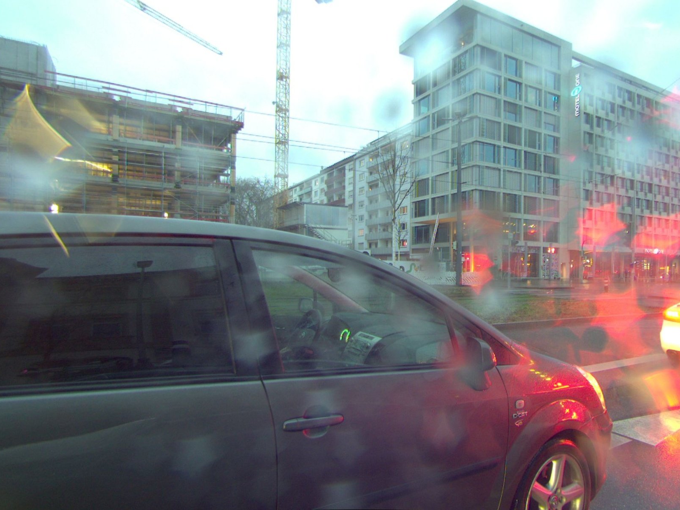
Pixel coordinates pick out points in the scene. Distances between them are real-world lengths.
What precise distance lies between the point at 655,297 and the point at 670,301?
0.17m

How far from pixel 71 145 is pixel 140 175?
30.7 feet

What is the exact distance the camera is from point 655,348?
5.44 meters

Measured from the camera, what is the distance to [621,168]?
66.5 m

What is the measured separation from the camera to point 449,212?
5852 cm

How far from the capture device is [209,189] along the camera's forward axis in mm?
42331

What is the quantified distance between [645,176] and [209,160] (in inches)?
2808

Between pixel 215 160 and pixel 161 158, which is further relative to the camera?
pixel 215 160

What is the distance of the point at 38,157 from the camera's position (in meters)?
37.8

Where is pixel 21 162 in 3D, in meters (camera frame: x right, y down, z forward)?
(-27.02, -7.54, 37.13)

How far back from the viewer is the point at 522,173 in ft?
193

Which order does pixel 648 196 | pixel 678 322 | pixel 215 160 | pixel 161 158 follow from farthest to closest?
pixel 648 196 > pixel 215 160 > pixel 161 158 > pixel 678 322

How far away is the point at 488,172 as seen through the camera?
55641 mm

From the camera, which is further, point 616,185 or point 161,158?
point 616,185

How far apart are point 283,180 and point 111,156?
96.1 ft

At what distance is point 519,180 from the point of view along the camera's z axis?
5819 cm

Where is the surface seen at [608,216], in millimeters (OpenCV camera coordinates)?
(43469, -5942, 65378)

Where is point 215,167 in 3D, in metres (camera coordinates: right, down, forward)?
(-14.50, -9.79, 49.80)

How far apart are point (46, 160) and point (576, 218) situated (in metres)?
65.6

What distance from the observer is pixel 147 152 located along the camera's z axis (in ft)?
142

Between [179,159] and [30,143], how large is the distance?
12.9 m

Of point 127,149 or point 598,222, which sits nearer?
point 127,149

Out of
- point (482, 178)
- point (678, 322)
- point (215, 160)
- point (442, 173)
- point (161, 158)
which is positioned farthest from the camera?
point (442, 173)
